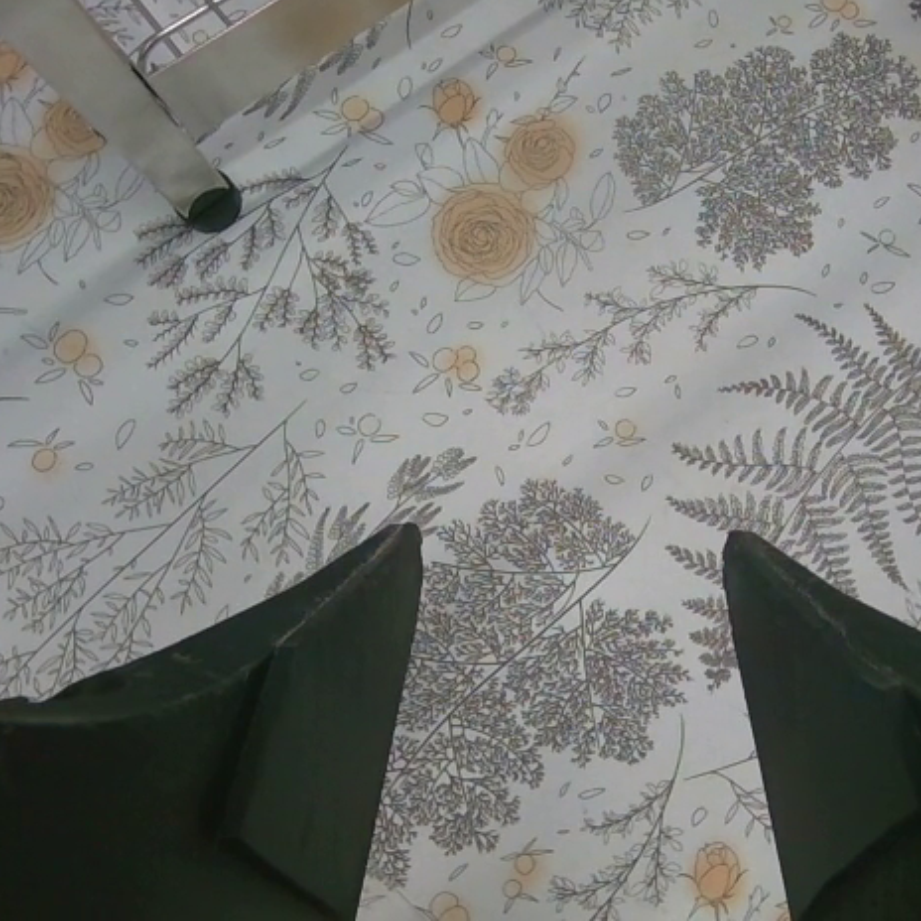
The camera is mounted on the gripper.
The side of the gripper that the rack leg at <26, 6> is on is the left.
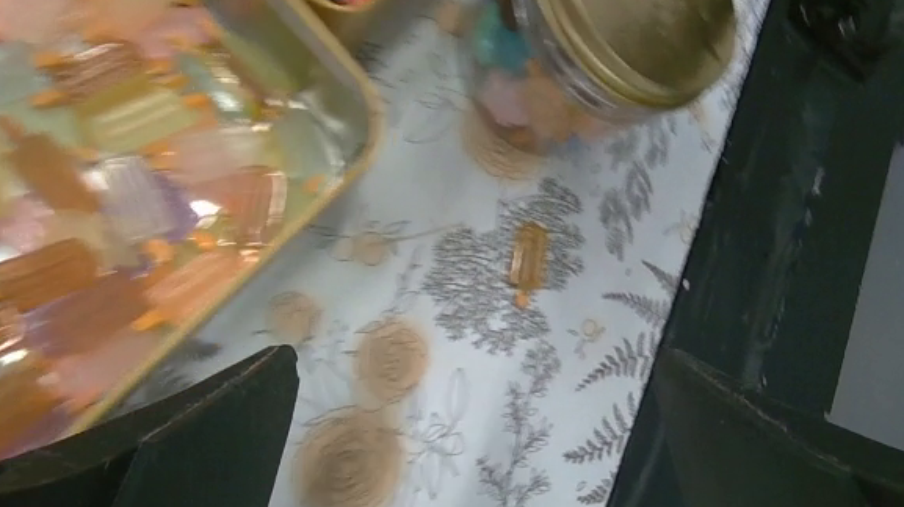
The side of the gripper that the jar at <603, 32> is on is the right.
